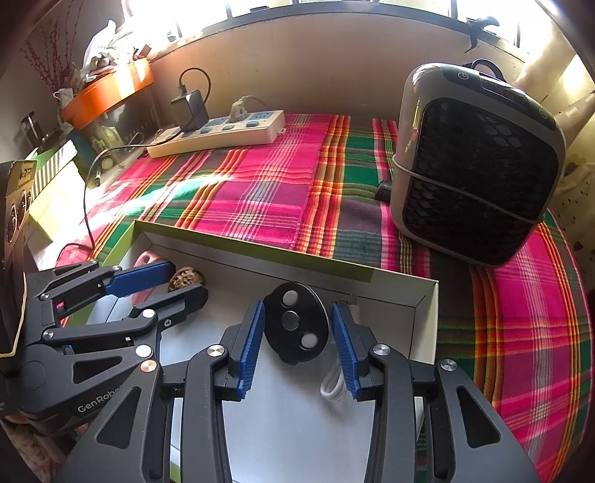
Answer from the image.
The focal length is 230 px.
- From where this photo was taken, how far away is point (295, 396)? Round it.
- Approximately 4in.
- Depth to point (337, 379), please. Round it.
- Roughly 4in from the viewpoint.
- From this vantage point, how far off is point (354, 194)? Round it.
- Estimated at 8in.
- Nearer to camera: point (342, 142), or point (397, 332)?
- It looks like point (397, 332) is nearer.
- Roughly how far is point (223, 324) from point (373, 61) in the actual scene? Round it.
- I get 17in.
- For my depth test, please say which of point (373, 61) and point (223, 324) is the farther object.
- The more distant is point (373, 61).
